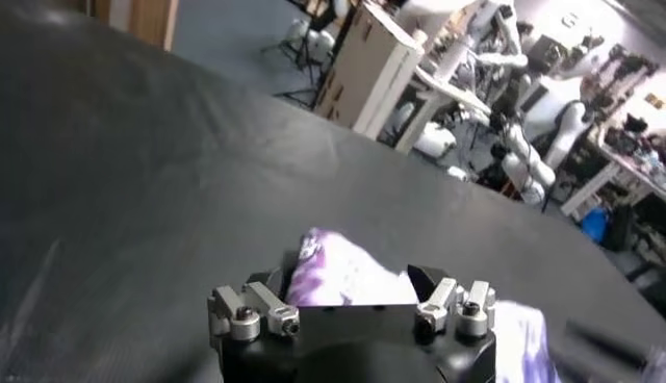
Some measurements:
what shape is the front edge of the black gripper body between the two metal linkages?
Straight and flat

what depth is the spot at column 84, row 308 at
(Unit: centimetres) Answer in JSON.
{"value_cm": 21.1}

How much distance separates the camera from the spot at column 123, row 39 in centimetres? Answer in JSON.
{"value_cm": 48.1}

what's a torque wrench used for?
It tightens fasteners to a set torque.

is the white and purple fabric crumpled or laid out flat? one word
Crumpled

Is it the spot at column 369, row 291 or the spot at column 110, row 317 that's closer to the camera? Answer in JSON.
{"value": "spot at column 110, row 317"}

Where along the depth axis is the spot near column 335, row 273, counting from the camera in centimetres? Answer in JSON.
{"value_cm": 27.1}

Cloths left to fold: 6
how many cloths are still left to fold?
6 cloths

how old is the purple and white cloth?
Can't tell the cloth's age from a photo.

